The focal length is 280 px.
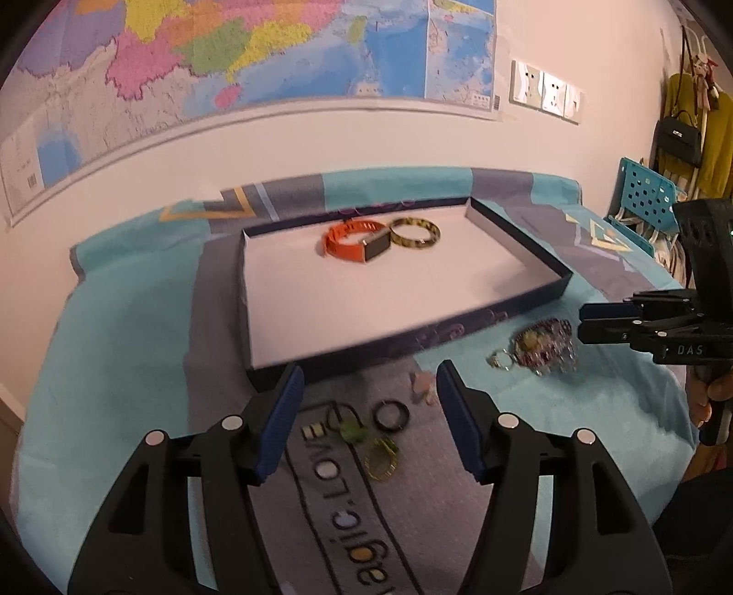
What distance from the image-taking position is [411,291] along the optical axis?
9.75 inches

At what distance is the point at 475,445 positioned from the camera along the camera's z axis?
0.227 feet

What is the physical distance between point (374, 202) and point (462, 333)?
266mm

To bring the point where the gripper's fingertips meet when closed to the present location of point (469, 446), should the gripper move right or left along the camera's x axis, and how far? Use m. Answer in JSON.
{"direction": "right", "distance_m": 0.031}

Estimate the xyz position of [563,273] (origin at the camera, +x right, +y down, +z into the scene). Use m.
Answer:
(0.199, -0.023, 0.239)

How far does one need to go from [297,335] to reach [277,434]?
0.130 m

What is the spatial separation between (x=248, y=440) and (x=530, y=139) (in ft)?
2.040

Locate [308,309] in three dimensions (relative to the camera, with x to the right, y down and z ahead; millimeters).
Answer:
(-50, 11, 228)

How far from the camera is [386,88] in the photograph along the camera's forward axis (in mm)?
318

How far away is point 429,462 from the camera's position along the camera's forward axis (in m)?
0.139

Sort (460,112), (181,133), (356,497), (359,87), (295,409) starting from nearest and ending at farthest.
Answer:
(295,409) < (356,497) < (181,133) < (359,87) < (460,112)

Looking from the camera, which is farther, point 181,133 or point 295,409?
point 181,133

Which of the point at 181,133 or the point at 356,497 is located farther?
the point at 181,133

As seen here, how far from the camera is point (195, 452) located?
62 millimetres

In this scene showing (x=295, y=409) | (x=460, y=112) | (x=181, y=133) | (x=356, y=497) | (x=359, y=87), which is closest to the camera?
(x=295, y=409)

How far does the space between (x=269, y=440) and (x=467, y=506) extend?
120mm

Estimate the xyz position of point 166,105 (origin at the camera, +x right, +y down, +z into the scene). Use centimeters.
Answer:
(-26.2, -24.5, 22.8)

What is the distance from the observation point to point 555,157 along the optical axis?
0.476 m

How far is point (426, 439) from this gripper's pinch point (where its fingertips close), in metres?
0.064

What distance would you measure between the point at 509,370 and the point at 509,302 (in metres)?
0.053

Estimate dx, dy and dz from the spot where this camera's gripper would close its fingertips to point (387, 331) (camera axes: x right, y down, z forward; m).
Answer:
(0.014, -0.007, 0.082)

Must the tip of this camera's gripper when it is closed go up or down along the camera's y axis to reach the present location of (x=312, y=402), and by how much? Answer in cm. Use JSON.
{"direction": "down", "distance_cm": 3.3}

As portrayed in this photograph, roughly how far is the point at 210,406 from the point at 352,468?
0.102 m

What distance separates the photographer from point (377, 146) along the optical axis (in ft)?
1.225

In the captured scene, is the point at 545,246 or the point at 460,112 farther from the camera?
the point at 460,112

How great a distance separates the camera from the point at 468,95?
35.1 cm

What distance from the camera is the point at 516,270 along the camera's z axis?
0.280m
